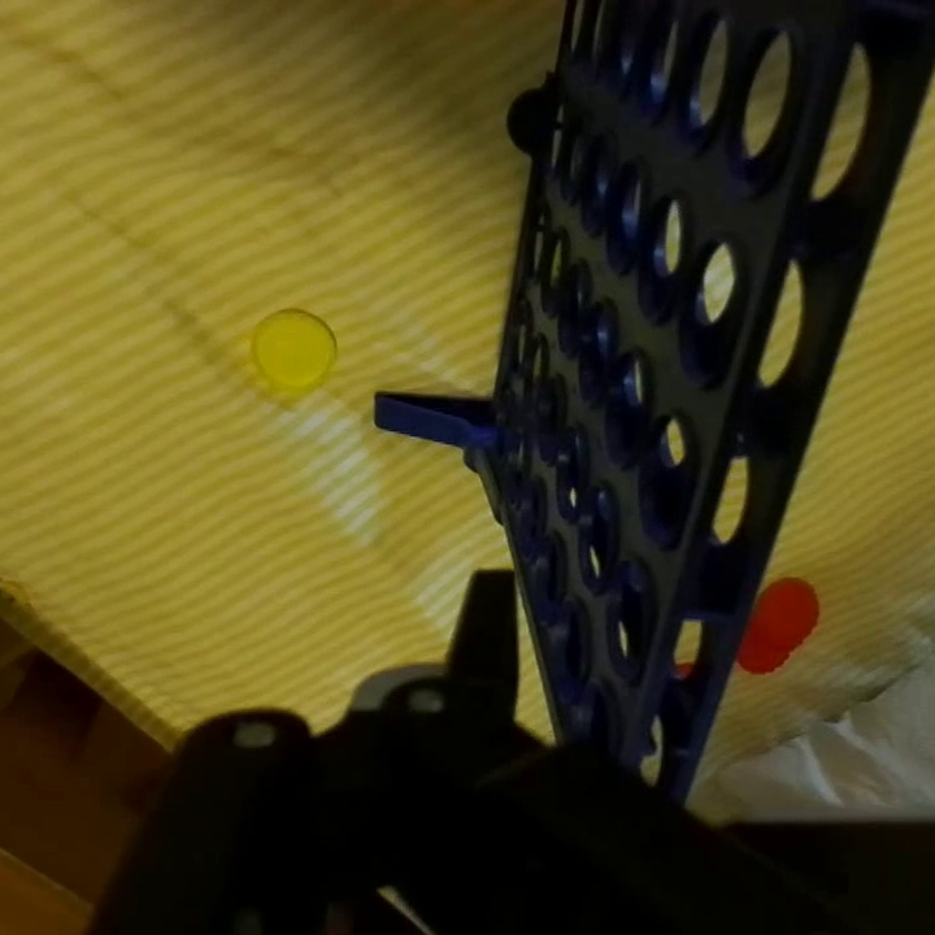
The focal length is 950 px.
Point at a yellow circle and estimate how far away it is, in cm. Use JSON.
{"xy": [295, 348], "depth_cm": 38.0}
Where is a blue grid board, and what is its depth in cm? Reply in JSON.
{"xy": [607, 465], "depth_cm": 22.3}
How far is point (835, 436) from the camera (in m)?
0.445
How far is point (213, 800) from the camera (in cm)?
9.5
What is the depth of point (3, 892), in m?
0.363
